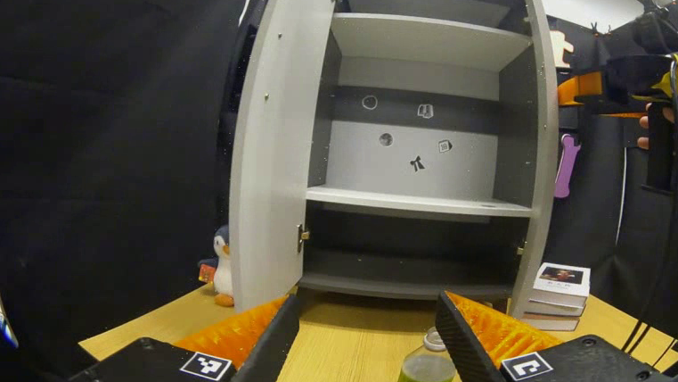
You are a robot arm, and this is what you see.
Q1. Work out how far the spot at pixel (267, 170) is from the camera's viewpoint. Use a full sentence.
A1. The spot at pixel (267, 170) sits 0.342m from the camera.

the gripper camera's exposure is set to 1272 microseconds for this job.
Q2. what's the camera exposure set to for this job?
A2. it's set to 1272 microseconds.

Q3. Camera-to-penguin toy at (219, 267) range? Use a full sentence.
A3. The range from the camera to the penguin toy at (219, 267) is 0.640m.

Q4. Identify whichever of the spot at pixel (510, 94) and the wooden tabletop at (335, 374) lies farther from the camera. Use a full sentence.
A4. From the camera's viewpoint, the farther of the spot at pixel (510, 94) and the wooden tabletop at (335, 374) is the spot at pixel (510, 94).

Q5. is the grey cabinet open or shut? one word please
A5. open

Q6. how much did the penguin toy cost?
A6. there's no way to tell what the penguin cost from this photo.

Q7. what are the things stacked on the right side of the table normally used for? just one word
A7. reading

